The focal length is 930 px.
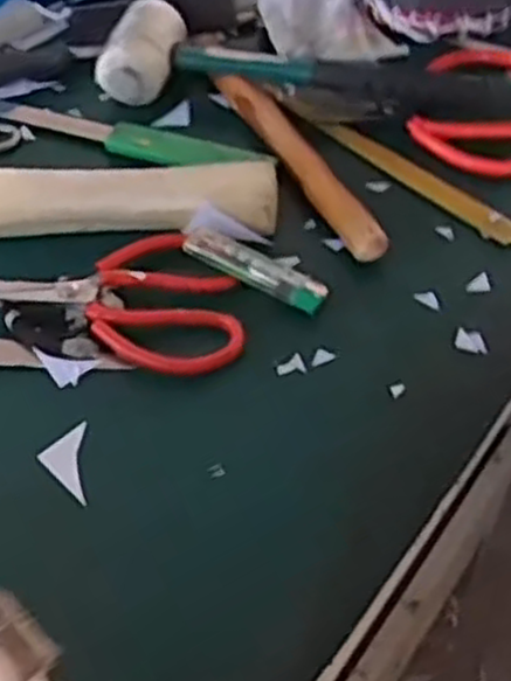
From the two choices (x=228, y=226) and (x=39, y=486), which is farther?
(x=228, y=226)

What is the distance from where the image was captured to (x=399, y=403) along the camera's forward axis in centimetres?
49.4

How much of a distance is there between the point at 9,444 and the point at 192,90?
314mm

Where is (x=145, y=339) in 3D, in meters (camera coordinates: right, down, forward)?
(-0.061, -0.001, 0.510)

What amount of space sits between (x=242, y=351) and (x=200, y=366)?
0.083ft

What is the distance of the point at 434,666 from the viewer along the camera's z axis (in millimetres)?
1128

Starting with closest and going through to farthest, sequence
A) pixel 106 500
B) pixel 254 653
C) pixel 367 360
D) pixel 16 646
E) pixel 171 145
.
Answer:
pixel 16 646 < pixel 254 653 < pixel 106 500 < pixel 367 360 < pixel 171 145

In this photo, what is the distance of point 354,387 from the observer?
0.501 metres

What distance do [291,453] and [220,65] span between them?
0.299 meters

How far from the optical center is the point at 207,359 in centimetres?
50.3

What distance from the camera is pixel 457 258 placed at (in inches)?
22.21

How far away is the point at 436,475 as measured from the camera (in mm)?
467

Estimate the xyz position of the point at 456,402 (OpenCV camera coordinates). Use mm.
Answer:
(104, 32, 496)

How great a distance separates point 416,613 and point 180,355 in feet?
1.362

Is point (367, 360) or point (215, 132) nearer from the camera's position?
point (367, 360)

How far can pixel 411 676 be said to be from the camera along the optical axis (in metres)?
1.125

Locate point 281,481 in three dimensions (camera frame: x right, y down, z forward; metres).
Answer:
(0.012, 0.070, 0.462)

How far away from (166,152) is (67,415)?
8.09 inches

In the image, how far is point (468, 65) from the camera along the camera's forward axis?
2.122 feet

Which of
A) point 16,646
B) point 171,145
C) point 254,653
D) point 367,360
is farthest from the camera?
point 171,145

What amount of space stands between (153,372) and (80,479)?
76mm

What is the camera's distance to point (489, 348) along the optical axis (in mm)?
520
